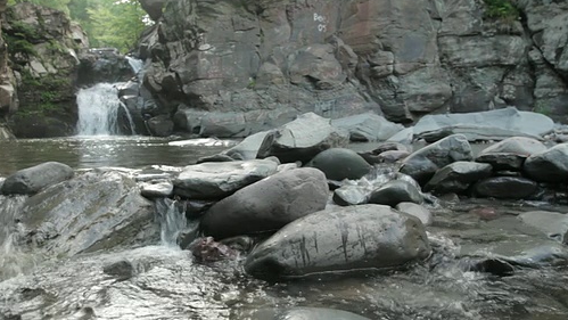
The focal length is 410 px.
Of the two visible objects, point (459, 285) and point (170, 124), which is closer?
point (459, 285)

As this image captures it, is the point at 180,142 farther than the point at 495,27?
No

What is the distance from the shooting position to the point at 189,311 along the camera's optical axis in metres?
2.24

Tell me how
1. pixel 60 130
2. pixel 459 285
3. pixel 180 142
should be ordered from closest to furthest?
pixel 459 285 < pixel 180 142 < pixel 60 130

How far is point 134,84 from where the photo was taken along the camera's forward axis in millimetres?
17177

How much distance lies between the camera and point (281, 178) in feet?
11.2

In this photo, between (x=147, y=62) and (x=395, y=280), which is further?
(x=147, y=62)

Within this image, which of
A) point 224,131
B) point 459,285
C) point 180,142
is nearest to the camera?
point 459,285

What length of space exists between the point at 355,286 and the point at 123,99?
616 inches

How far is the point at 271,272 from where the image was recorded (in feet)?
8.84

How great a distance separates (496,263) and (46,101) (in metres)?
17.3

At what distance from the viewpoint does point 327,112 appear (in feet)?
44.6

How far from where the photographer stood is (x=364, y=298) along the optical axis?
230cm

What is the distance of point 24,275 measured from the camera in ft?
9.21

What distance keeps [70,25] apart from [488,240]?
19.7m

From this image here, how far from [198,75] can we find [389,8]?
6.80 metres

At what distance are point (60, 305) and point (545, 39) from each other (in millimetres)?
14645

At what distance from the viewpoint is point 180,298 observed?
2396 millimetres

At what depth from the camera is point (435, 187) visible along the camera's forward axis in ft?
14.9

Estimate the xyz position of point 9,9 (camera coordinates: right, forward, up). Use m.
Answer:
(-10.08, 15.58, 5.53)

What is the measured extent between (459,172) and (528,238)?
146 cm

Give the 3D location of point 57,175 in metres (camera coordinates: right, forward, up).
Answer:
(-2.19, 4.08, -0.15)

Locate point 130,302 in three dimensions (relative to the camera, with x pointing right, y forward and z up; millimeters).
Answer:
(-860, 2343, -798)
